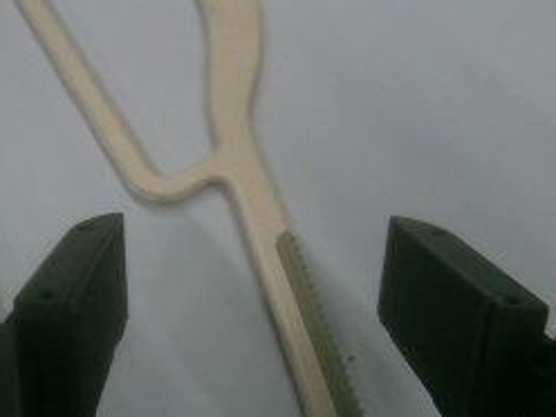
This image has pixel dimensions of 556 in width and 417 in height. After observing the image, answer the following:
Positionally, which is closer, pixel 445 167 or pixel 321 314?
pixel 321 314

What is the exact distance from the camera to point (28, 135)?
0.133 meters

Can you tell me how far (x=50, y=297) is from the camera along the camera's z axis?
2.50 inches

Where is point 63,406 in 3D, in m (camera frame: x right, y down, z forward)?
(-0.030, 0.028, 0.064)

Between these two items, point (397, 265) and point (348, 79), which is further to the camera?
point (348, 79)

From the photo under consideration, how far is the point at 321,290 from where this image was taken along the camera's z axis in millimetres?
126

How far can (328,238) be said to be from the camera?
0.434 feet

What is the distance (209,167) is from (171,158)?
1.2 centimetres

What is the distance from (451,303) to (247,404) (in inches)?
2.23

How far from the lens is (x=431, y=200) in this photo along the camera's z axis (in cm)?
14.1

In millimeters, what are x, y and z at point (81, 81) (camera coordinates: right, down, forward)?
(-59, -38, 140)

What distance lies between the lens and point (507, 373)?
7.4 centimetres

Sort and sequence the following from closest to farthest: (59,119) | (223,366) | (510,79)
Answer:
(223,366) → (59,119) → (510,79)

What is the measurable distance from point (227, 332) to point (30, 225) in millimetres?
60

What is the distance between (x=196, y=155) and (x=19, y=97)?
0.188 feet

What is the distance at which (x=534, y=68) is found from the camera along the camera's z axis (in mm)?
164

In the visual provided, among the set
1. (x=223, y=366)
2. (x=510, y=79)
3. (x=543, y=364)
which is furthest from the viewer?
(x=510, y=79)

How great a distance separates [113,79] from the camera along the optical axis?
0.143 meters

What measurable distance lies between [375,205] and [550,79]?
0.073 m

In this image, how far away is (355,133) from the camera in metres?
0.147

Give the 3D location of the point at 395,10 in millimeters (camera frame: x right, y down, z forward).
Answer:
(38, -65, 168)

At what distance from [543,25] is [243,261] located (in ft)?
0.419

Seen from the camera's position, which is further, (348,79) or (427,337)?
(348,79)
